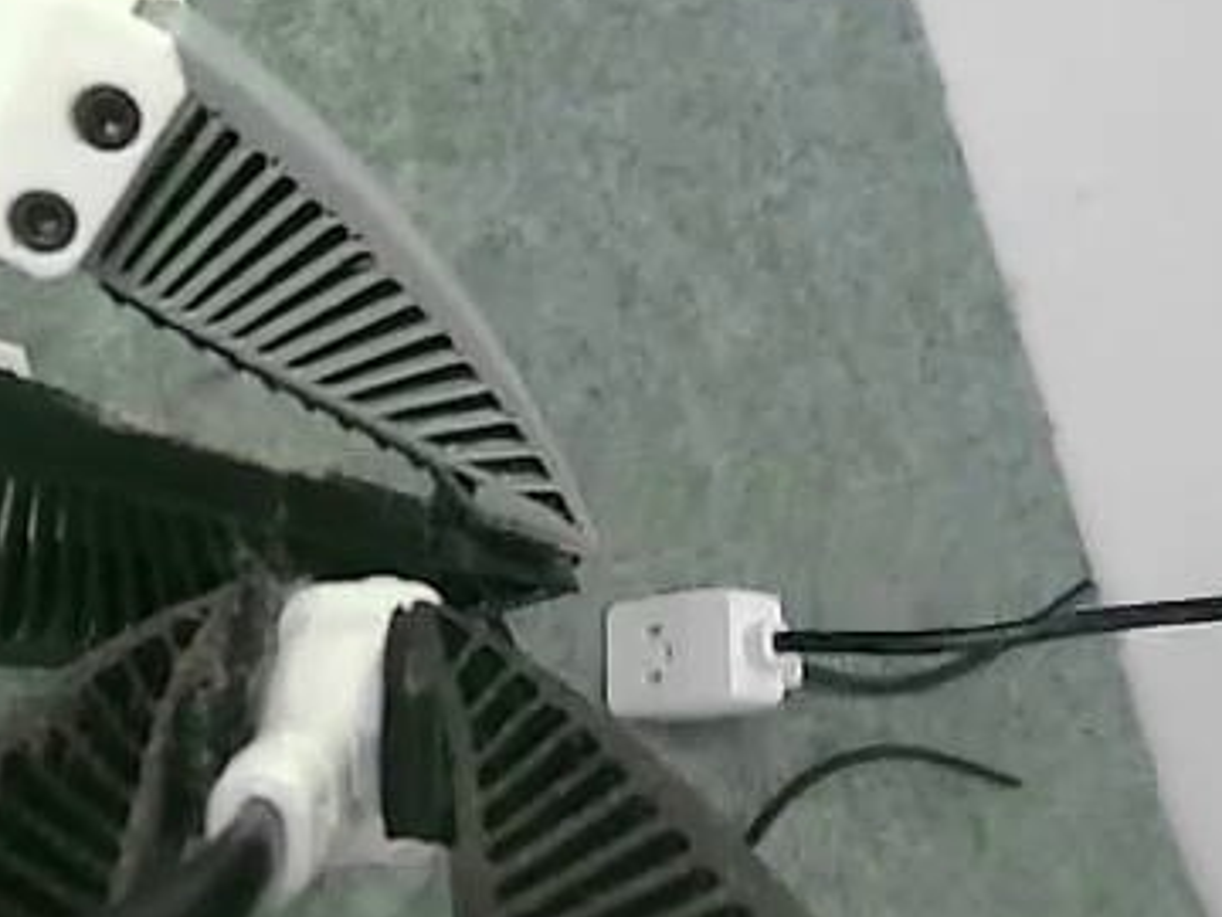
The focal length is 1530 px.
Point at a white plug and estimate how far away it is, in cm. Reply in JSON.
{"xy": [694, 653], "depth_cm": 38.2}
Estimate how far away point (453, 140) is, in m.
0.42
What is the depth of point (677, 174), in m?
0.47
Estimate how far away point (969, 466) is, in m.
0.51
